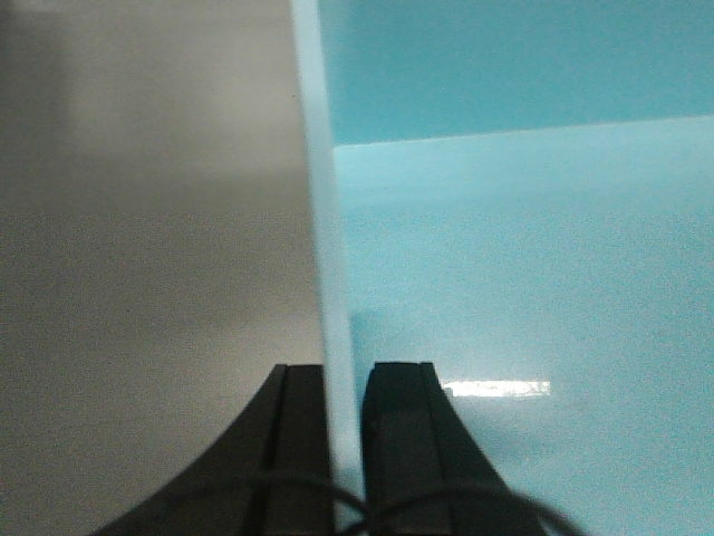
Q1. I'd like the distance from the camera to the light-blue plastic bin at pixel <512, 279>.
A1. Approx. 18.8 cm

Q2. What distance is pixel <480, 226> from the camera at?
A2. Approx. 19.1 cm

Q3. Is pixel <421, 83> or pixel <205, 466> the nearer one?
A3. Pixel <205, 466>

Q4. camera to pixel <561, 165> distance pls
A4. Approx. 19.9 cm

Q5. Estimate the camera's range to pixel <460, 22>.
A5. Approx. 14.2 cm

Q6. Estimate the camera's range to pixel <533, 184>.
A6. Approx. 19.6 cm

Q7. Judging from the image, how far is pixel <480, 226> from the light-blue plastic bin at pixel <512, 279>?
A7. Approx. 2.1 cm

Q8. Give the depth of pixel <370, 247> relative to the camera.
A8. Approx. 19.1 cm

